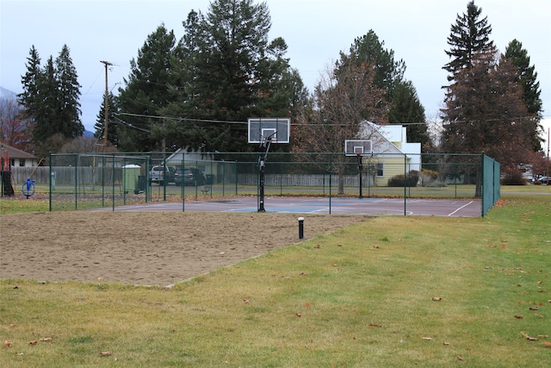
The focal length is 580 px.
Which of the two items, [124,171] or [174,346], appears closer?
[174,346]

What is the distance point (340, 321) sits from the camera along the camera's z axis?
259 inches

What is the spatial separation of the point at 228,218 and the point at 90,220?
4.66 meters

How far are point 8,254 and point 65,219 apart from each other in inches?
333

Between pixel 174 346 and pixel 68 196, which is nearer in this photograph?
pixel 174 346

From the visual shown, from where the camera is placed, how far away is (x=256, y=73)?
54.3m

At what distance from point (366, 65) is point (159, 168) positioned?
19470mm

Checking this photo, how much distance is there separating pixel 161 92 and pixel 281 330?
6228 cm

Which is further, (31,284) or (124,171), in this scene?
(124,171)

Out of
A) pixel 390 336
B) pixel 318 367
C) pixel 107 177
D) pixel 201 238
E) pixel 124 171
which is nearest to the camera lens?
pixel 318 367

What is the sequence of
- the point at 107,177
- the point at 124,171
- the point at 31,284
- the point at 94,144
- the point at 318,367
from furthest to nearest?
the point at 94,144 > the point at 107,177 > the point at 124,171 > the point at 31,284 > the point at 318,367

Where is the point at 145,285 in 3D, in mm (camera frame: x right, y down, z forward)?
(-1848, 1439, 8219)

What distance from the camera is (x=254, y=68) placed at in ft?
177

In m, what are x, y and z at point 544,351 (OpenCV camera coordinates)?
(2.60, 1.61, 5.60)

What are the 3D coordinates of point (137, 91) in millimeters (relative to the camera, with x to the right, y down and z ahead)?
(-15720, -10480, 66000)

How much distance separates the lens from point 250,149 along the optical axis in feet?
177

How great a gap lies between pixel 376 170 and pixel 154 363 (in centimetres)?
3797

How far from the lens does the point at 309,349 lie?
5531mm

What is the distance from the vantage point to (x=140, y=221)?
62.5 ft

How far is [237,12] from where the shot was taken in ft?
179

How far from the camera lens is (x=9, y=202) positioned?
2839 cm

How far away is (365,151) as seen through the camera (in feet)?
122

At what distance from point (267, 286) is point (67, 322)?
116 inches
